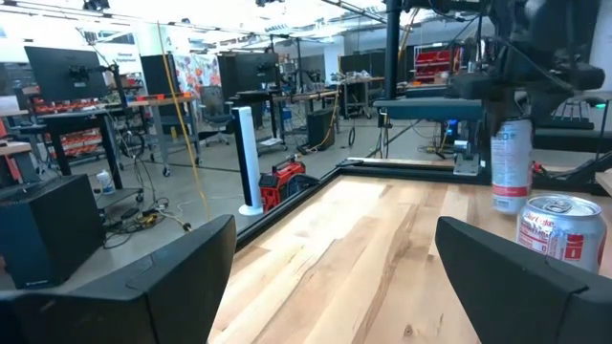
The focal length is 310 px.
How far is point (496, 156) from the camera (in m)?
0.498
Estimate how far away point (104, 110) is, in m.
2.633
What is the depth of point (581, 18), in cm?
33.1
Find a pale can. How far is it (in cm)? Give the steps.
Pixel: (511, 163)
Edges: (511, 120), (511, 214)
Apparent span = 214 − 120 = 94 px
Real span ≈ 15.6 cm
Distance = focal length × real span ÷ apparent span = 310 × 15.6 ÷ 94 = 51.4 cm
